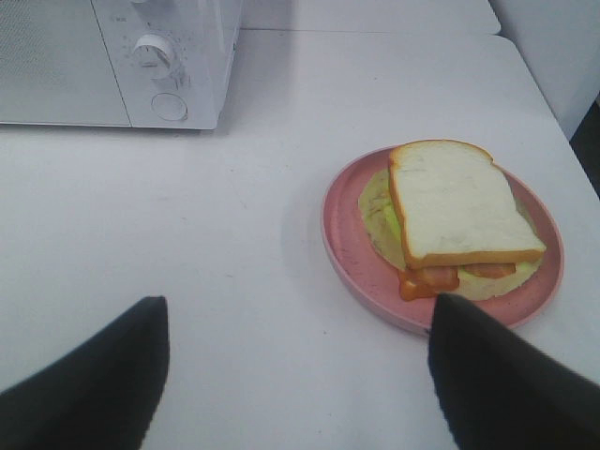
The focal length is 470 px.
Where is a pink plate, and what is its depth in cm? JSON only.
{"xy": [369, 277], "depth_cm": 40.8}
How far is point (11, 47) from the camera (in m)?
0.446
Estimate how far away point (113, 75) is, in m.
0.466
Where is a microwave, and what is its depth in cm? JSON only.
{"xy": [97, 63], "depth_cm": 45.7}
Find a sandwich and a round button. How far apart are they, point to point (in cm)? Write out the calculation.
Sandwich: at (444, 219), depth: about 39.2 cm
Round button: at (170, 107), depth: about 49.4 cm
Gap in the image plane: about 28.2 cm
Depth gap = 49.4 - 39.2 = 10.2 cm
Total distance = sqrt(gap in the image plane^2 + depth gap^2) = sqrt(28.2^2 + 10.2^2) = 30.0 cm
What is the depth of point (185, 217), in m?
0.457
